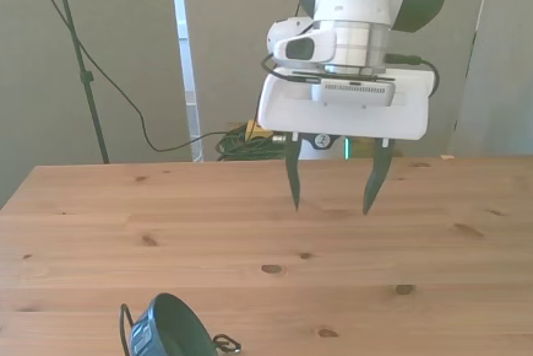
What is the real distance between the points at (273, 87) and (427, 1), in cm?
21.6
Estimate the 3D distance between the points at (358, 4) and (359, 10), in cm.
0.6
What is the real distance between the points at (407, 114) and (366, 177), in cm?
8.9
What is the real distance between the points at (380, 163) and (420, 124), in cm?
6.4
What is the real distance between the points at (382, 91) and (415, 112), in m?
0.045
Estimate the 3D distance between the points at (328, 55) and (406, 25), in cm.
15.4
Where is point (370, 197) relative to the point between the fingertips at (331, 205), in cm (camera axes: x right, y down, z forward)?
4.5, -1.1, -1.7
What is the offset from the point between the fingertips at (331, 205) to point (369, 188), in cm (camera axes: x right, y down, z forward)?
4.3, -2.1, -2.0
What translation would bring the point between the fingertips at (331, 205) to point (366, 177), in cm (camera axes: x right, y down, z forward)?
4.2, -3.5, -1.4
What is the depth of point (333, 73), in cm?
53.8
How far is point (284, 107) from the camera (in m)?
0.559
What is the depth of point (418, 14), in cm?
58.7
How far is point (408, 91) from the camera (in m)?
0.548
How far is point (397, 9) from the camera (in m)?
0.586
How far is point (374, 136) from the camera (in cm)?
57.5
